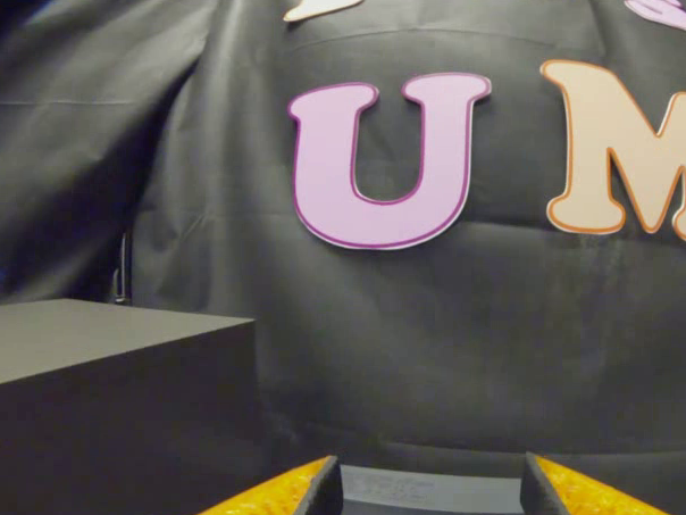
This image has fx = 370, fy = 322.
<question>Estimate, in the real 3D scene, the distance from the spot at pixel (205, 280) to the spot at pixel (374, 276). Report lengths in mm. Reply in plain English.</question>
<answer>The real-world distance between the spot at pixel (205, 280) and the spot at pixel (374, 276) is approximately 287mm.</answer>
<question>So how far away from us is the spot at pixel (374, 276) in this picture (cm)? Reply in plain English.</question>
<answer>In camera coordinates, the spot at pixel (374, 276) has a depth of 51.9cm.</answer>
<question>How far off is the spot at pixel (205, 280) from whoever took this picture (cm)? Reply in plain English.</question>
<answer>In this image, the depth of the spot at pixel (205, 280) is roughly 59.5cm.</answer>
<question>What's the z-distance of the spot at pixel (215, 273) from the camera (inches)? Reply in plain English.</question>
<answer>Looking through the camera, the spot at pixel (215, 273) is about 23.5in away.</answer>
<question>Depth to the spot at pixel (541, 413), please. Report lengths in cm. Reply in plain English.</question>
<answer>The estimated depth of the spot at pixel (541, 413) from the camera is 42.1cm.</answer>
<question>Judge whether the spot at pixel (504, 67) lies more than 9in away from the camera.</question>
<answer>yep</answer>
